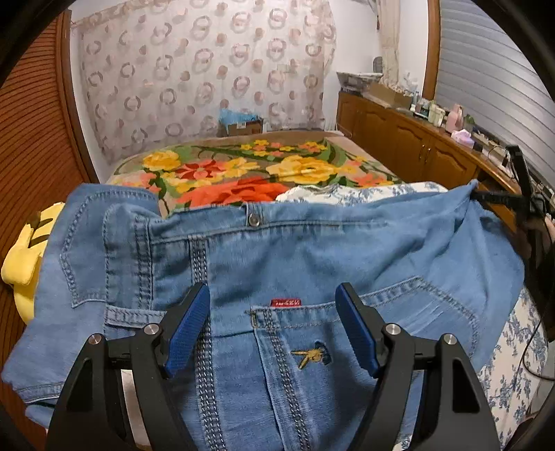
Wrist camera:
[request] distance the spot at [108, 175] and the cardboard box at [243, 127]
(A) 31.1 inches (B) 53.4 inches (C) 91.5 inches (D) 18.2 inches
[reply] B
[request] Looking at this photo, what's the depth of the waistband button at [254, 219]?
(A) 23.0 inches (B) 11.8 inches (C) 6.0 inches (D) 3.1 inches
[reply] C
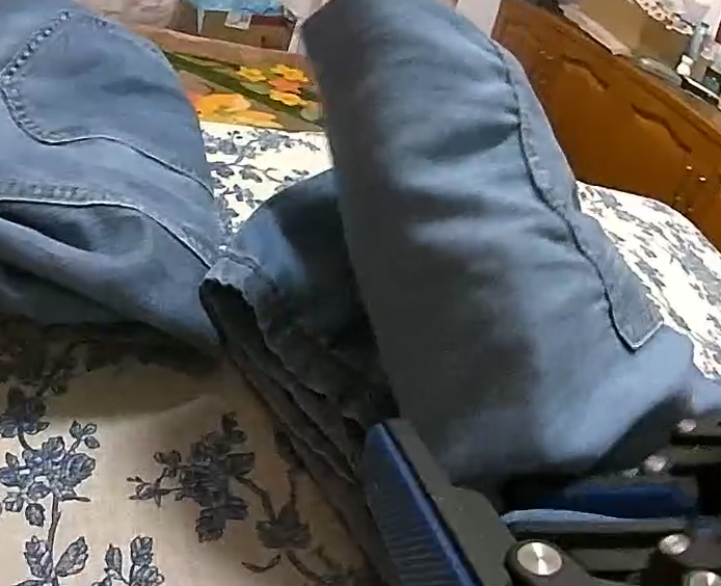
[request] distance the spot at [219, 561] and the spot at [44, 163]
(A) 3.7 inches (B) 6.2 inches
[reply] B
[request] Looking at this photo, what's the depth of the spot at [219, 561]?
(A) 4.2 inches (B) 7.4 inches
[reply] B
